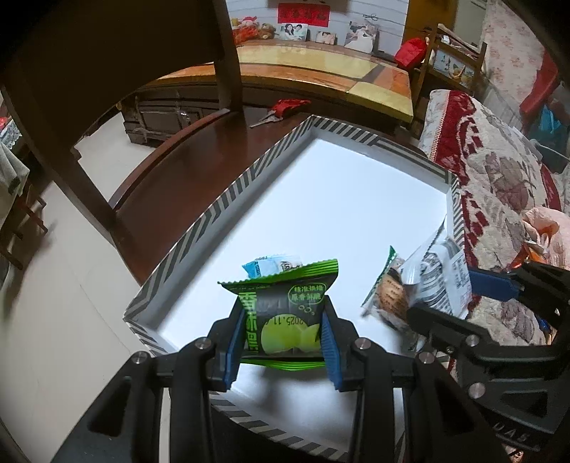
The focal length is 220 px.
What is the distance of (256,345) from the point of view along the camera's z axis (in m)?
0.095

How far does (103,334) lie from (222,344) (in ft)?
2.541

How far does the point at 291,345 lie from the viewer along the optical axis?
0.094 m

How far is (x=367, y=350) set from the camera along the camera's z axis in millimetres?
71

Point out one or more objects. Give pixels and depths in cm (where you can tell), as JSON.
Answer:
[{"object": "shallow white tray", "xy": [249, 181], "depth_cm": 21.0}, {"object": "green snack packet", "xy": [281, 310], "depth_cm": 9.8}, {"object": "dark wooden chair seat", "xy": [171, 185], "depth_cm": 25.0}, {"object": "clear-wrapped brown biscuit", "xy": [390, 295]}, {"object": "blue-and-white wrapped snack", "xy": [272, 266], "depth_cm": 15.3}]

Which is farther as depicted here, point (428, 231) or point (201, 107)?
point (201, 107)

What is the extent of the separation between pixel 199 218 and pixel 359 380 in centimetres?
15.7

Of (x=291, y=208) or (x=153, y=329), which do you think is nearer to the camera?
(x=153, y=329)

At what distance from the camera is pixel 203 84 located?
1.839 feet

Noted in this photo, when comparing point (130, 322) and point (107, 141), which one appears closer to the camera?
point (130, 322)

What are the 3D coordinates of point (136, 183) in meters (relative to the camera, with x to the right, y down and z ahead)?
(-0.207, -0.088, 0.254)

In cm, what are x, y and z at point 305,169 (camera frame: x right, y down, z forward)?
(2.9, -9.2, 25.3)

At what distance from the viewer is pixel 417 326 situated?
0.333 ft

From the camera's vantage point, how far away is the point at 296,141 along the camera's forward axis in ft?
0.852

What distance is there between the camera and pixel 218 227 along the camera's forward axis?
0.195 m

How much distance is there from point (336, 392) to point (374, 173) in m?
0.249

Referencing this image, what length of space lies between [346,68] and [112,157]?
1394 millimetres

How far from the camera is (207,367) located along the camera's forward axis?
6.8 cm
